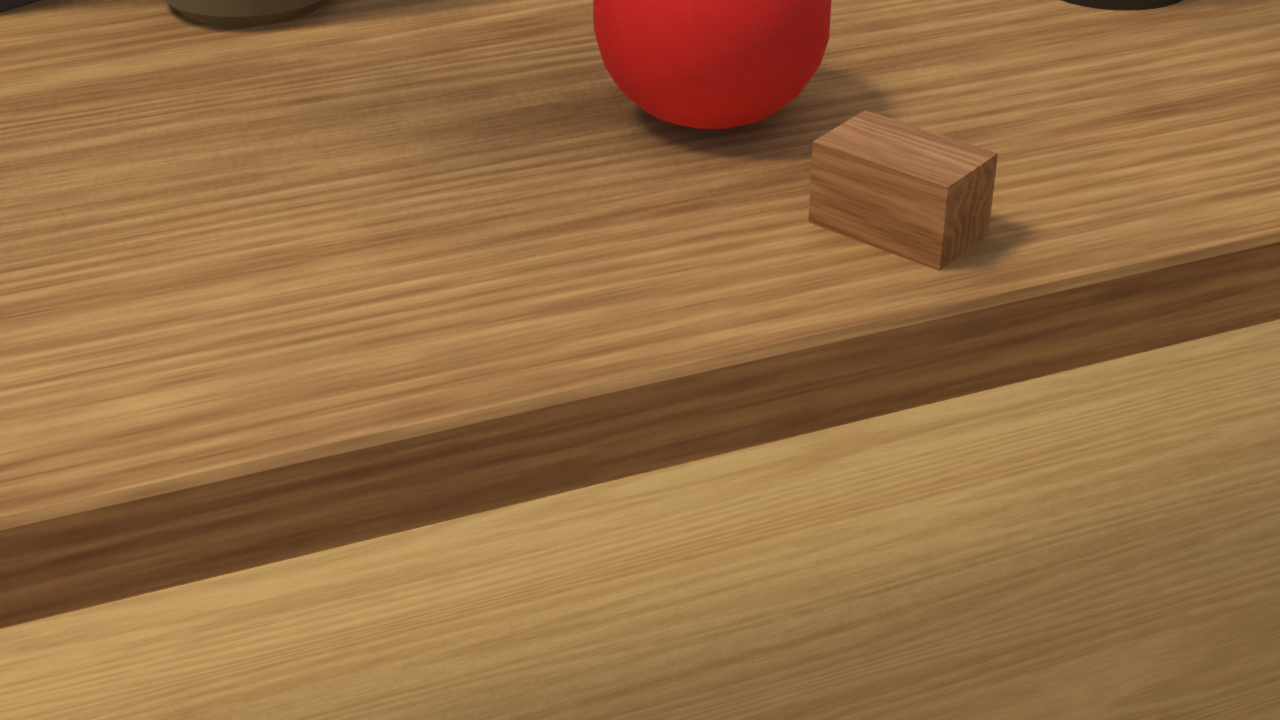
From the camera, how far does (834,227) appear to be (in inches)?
19.51

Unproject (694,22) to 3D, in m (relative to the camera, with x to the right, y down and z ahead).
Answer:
(0.015, -0.095, 0.508)

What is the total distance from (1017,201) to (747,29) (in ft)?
0.30

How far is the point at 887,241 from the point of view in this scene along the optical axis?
1.593 feet

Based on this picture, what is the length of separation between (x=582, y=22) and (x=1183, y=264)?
0.23 metres

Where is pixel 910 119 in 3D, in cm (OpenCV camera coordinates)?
(8.3, -7.4, 55.6)

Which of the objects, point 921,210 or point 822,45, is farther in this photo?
point 822,45

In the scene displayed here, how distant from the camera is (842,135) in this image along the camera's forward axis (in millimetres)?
491

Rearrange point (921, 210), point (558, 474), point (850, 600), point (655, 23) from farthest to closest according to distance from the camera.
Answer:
1. point (850, 600)
2. point (655, 23)
3. point (921, 210)
4. point (558, 474)

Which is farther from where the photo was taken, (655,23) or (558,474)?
(655,23)

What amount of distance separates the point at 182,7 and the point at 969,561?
3.582 feet

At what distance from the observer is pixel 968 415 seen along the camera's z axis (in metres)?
1.75

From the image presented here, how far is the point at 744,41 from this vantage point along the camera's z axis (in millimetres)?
510

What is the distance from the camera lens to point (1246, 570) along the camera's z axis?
155.8 centimetres

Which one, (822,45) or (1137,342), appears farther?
(822,45)

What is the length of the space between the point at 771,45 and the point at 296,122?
0.15 metres

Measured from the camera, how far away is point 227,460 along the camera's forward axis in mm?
408

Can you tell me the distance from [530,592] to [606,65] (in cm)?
104.1

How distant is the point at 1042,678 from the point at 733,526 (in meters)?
0.31

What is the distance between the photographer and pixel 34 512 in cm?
39.3

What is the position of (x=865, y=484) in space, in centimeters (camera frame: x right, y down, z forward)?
(20.7, 11.4, 166.2)

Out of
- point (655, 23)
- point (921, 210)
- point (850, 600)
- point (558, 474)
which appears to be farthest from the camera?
point (850, 600)

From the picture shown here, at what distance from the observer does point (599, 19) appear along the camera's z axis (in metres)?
0.53
